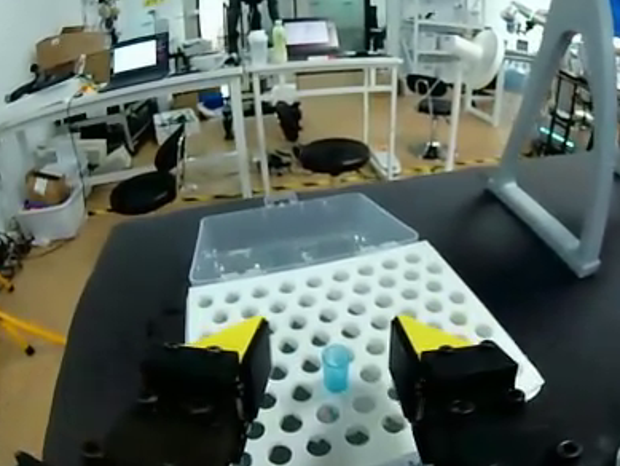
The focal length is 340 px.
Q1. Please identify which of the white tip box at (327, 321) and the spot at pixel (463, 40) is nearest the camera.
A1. The white tip box at (327, 321).

